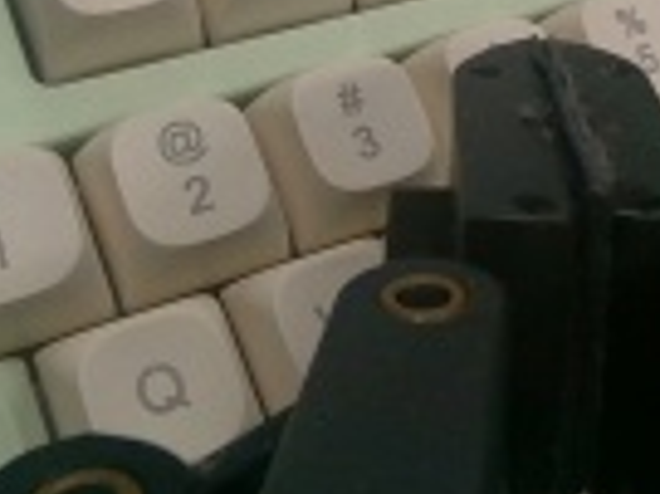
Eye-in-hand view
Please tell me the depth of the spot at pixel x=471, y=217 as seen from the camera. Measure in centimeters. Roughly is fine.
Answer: The z-distance from the camera to the spot at pixel x=471, y=217 is 8 cm.
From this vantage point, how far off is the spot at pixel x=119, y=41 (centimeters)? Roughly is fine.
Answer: In camera coordinates, the spot at pixel x=119, y=41 has a depth of 11 cm.
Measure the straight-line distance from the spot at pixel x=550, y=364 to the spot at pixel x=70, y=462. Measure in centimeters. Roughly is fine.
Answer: From the spot at pixel x=550, y=364 to the spot at pixel x=70, y=462 it is 3 cm.
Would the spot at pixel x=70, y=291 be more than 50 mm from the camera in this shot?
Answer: Yes.
